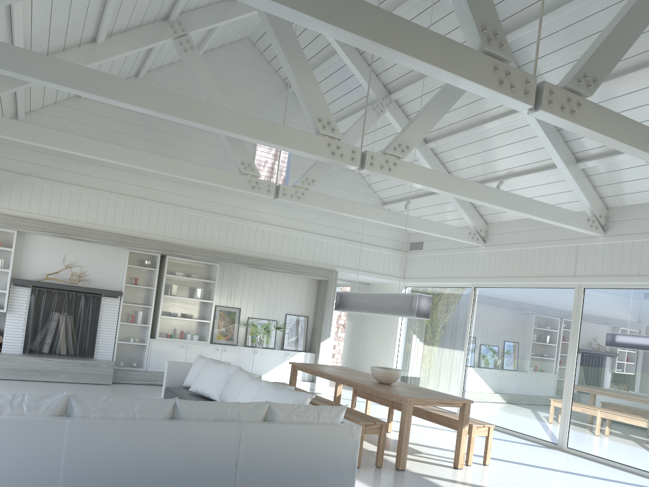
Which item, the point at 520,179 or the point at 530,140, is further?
the point at 520,179

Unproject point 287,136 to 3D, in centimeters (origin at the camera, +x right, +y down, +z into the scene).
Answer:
(-36, -104, 568)

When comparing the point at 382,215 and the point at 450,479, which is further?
the point at 382,215

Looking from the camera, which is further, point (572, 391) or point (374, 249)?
point (374, 249)

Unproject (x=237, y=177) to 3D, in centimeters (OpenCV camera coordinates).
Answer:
(-119, -90, 786)

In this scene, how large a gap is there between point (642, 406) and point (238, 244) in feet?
22.3

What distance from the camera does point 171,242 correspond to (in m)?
9.63

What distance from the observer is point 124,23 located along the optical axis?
713cm

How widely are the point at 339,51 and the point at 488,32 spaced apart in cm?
528

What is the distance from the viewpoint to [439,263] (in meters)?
10.9

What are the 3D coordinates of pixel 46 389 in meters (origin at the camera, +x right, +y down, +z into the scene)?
(-3.89, 2.04, 7.67)

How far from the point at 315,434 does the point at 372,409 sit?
5.35m

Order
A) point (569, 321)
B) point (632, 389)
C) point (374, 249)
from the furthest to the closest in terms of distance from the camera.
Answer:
1. point (374, 249)
2. point (569, 321)
3. point (632, 389)

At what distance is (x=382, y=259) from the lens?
1164cm

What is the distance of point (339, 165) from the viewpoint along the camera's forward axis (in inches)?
238

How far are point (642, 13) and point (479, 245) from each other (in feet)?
18.6

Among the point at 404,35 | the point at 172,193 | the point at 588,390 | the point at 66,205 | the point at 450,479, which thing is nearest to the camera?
the point at 404,35

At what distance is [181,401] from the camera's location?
408 cm

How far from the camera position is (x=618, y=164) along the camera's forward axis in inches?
288

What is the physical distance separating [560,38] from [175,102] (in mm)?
4369

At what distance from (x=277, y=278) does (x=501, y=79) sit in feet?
24.7

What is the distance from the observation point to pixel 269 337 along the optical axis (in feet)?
35.1

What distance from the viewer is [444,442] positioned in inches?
289
